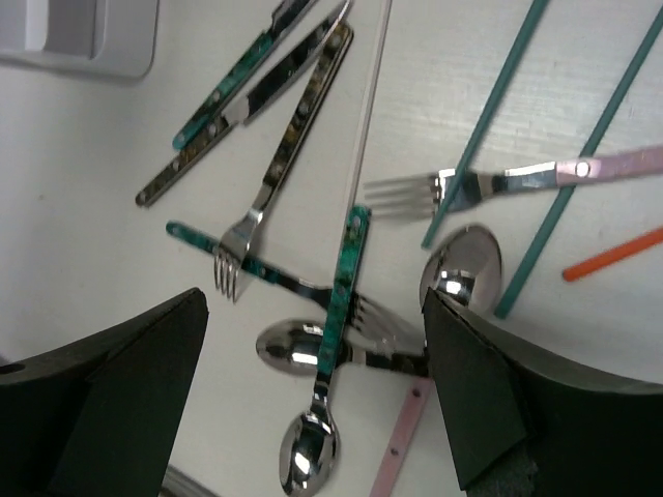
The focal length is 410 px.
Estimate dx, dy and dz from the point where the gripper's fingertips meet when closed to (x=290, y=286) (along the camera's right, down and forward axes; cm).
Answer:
(-2.3, 0.6, 14.0)

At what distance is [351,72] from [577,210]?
6.18 inches

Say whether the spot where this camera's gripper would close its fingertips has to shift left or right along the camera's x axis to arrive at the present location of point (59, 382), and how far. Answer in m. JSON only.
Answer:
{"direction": "left", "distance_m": 0.040}

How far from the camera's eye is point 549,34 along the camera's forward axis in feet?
0.691

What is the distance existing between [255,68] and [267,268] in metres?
0.143

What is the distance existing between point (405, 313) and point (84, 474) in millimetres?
206

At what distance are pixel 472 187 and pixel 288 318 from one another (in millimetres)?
157

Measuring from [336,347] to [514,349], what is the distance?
0.190 m

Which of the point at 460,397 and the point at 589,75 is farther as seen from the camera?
the point at 589,75

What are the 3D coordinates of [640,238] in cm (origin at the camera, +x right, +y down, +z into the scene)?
(15.5, -0.8, 20.1)

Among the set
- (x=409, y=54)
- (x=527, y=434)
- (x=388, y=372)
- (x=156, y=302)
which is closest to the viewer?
(x=527, y=434)

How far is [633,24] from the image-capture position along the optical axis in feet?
0.640

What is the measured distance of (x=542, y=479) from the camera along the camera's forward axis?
71mm

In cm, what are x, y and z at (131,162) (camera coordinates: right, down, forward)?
(-17.7, -8.2, 35.5)

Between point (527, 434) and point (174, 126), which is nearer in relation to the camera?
point (527, 434)

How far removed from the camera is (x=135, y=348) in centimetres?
9.4

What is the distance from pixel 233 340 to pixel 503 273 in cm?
20.8

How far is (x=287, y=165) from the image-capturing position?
0.279 meters

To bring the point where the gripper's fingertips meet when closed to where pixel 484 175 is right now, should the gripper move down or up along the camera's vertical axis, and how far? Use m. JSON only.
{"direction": "up", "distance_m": 0.061}

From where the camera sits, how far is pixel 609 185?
0.676 feet

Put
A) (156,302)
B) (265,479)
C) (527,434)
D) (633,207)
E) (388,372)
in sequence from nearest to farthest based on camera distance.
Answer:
1. (527,434)
2. (633,207)
3. (388,372)
4. (265,479)
5. (156,302)

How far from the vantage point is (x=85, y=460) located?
7.6 cm

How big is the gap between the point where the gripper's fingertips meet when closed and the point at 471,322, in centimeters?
6.0

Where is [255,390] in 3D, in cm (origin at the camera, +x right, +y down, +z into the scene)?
(-6.0, 10.8, 32.0)

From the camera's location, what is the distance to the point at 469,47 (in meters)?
0.228

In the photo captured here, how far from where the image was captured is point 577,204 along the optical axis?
21.3 cm

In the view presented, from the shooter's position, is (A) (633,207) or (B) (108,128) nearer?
(A) (633,207)
